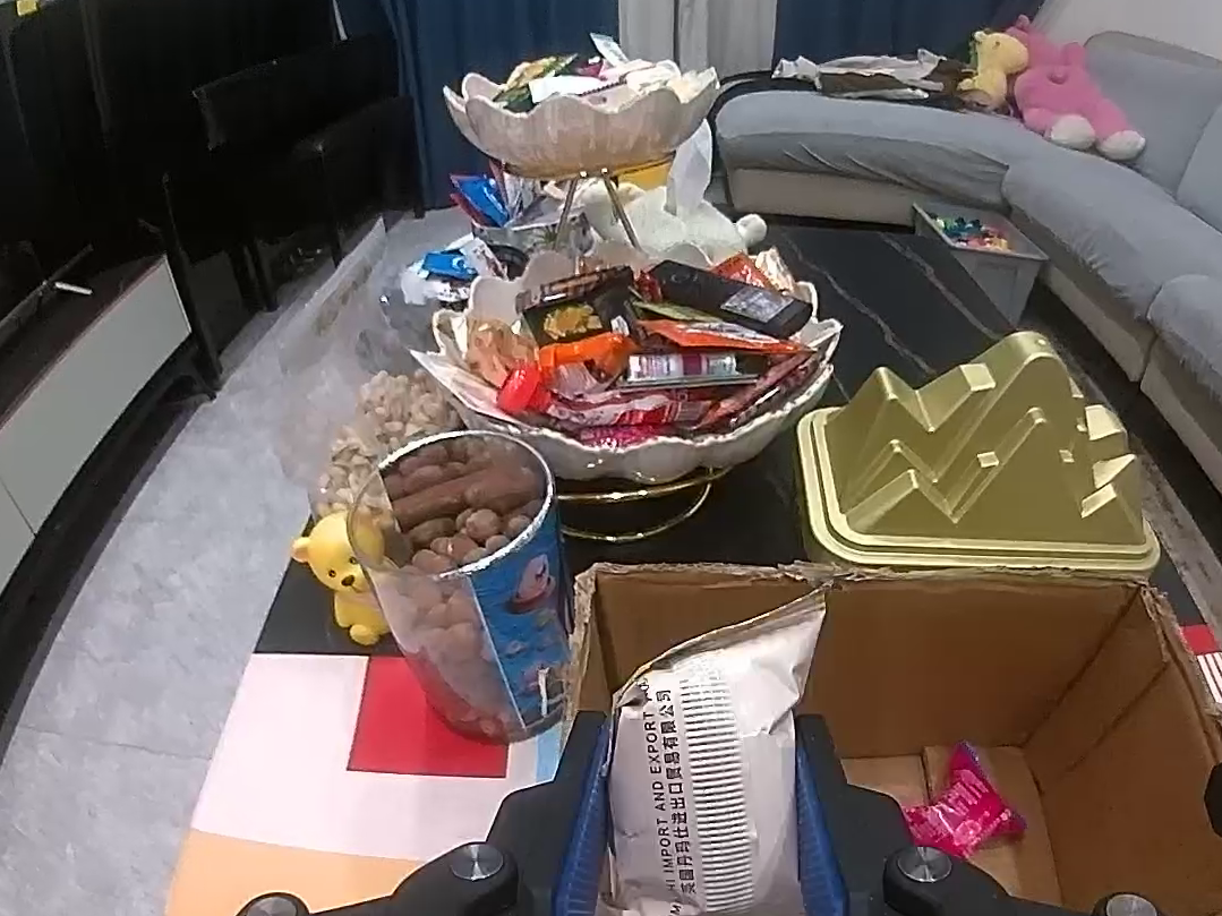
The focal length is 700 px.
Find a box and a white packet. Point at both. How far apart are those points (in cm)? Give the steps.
Box: pixel (933, 661), depth ≈ 28.8 cm
White packet: pixel (708, 782), depth ≈ 9.8 cm
Difference across the image ≈ 10.1 cm
Depth difference = 28.8 - 9.8 = 19.0 cm
Total distance = √(difference across the image² + depth difference²) = √(10.1² + 19.0²) = 21.5 cm
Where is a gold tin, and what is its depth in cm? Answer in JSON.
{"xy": [980, 467], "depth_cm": 31.8}
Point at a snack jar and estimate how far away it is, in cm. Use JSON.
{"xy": [476, 580], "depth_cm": 27.4}
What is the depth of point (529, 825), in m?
0.087
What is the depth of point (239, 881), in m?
0.291
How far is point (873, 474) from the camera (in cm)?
33.2
